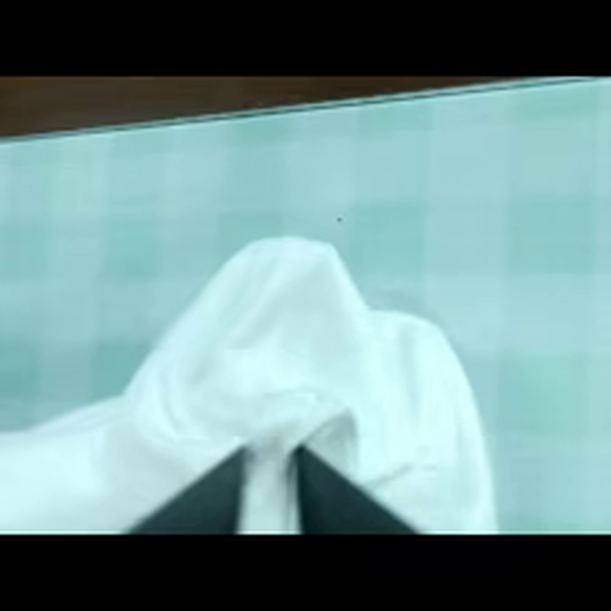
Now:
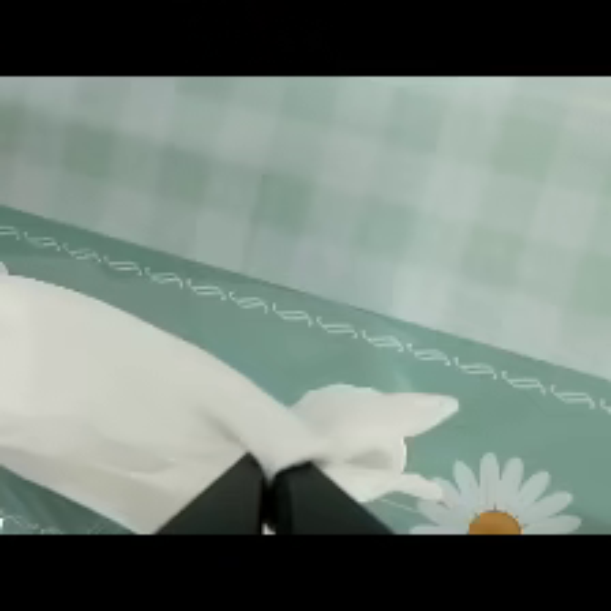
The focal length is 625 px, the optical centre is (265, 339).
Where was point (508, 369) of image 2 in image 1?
out of view
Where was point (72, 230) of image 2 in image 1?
out of view
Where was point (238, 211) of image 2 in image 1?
out of view
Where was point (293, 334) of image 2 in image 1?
out of view
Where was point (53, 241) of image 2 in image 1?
out of view
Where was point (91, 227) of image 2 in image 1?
out of view
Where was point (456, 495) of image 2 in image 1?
out of view
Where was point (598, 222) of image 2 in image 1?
out of view
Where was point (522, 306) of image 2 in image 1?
out of view
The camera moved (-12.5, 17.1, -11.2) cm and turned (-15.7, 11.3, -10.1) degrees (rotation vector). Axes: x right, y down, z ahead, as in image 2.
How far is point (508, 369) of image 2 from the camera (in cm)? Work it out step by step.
Same point in image 1: out of view, so can't triangulate
Depth by eye ~ 45.9 cm
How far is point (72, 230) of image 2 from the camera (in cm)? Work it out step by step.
Same point in image 1: out of view, so can't triangulate
Depth by eye ~ 50.3 cm
